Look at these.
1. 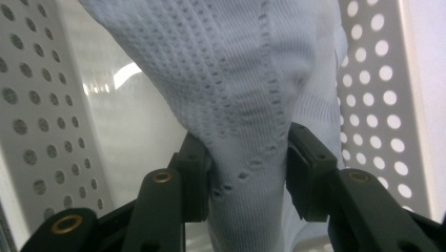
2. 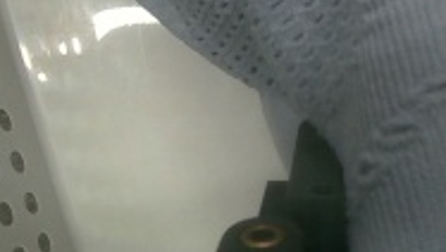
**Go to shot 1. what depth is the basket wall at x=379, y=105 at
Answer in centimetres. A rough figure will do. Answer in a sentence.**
I'd say 14 centimeters.

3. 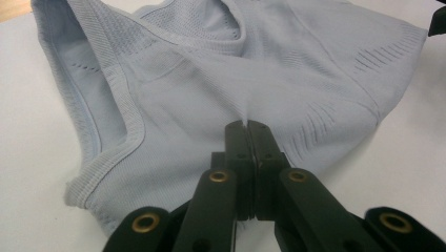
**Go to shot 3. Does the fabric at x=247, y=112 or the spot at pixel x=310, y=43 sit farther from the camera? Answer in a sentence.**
The spot at pixel x=310, y=43 sits farther back.

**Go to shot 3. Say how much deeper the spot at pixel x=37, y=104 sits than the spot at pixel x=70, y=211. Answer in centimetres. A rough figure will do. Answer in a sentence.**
That's about 3 centimeters.

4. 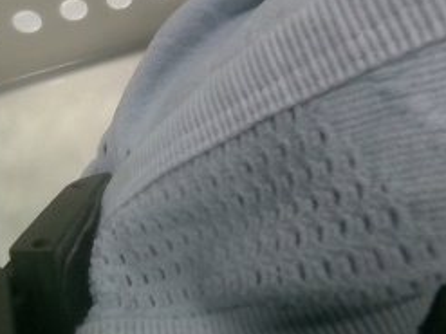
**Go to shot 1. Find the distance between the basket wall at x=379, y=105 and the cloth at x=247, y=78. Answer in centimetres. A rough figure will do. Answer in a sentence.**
It's about 11 centimeters.

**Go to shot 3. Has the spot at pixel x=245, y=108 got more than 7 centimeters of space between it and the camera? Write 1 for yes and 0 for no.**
1

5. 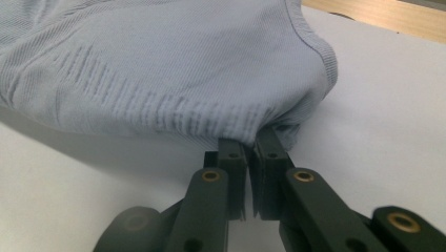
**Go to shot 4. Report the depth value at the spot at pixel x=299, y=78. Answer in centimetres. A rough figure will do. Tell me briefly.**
5 centimeters.

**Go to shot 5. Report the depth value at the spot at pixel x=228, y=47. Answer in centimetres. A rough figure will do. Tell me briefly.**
Around 9 centimeters.

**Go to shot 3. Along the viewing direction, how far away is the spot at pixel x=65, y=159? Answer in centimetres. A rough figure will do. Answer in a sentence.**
Its depth is about 16 centimeters.

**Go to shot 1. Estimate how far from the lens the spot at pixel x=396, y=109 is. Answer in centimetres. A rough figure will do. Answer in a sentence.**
The depth is 13 centimeters.

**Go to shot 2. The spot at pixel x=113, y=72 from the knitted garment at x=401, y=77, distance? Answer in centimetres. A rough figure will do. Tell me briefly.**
Approximately 15 centimeters.

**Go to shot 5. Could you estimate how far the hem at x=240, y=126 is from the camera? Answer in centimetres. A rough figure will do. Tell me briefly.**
Depth: 9 centimeters.

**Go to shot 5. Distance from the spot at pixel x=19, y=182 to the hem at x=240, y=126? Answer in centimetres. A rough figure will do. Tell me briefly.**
About 12 centimeters, straight-line.

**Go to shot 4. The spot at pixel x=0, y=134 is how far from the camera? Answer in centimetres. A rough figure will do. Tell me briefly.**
Estimated at 12 centimeters.

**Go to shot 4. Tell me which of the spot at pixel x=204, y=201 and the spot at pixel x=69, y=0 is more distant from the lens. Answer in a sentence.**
I'd go with the spot at pixel x=69, y=0.

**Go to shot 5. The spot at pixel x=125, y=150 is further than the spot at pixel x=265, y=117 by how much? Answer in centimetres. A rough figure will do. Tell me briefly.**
4 centimeters, approximately.

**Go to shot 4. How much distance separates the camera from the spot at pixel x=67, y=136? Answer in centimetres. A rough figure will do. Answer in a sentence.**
I'd say 12 centimeters.

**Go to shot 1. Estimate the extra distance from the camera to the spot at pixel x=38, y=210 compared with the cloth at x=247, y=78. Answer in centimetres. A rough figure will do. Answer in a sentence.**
Depth difference is 3 centimeters.

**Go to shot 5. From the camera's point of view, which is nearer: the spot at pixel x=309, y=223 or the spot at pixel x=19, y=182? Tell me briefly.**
The spot at pixel x=309, y=223.

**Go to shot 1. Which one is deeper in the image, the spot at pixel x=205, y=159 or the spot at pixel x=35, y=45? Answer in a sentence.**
The more distant is the spot at pixel x=35, y=45.

